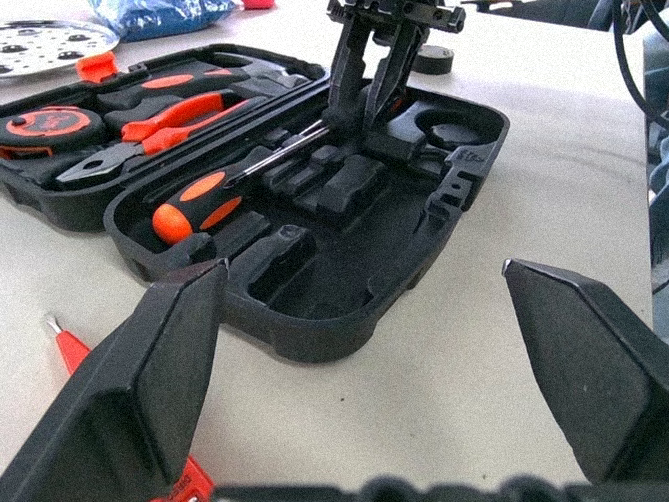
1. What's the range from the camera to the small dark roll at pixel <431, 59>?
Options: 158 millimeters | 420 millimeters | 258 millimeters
420 millimeters
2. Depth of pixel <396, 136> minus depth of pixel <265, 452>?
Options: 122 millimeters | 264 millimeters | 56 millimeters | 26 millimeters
122 millimeters
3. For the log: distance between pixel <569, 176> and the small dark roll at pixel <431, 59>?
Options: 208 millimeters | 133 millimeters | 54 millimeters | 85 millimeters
208 millimeters
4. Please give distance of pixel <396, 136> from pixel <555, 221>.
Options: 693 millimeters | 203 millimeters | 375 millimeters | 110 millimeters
110 millimeters
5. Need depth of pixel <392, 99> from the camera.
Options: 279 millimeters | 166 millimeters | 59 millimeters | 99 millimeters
279 millimeters
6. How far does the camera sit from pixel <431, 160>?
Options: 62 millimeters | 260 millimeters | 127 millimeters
260 millimeters
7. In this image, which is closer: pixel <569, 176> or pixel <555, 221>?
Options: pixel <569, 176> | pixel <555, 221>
pixel <555, 221>
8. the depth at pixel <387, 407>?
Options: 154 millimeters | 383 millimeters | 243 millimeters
154 millimeters
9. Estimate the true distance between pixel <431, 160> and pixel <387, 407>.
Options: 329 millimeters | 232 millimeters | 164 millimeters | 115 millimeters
164 millimeters
